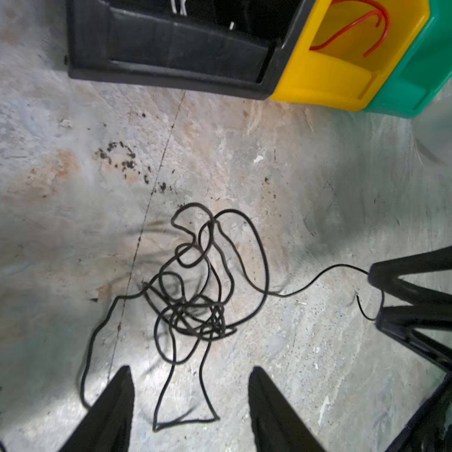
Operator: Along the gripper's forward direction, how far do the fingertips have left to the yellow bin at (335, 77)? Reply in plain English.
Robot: Along the gripper's pointing direction, the yellow bin at (335, 77) lies ahead of the fingertips by 14.8 centimeters.
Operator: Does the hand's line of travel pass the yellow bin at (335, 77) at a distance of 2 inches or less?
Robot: no
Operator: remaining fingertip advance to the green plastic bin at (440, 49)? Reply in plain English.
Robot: Looking down the gripper's axis, the fingertips are behind the green plastic bin at (440, 49) by 24.1 centimeters.
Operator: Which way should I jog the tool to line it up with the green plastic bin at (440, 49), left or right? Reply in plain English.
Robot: With the gripper as reference, the green plastic bin at (440, 49) sits to the right.
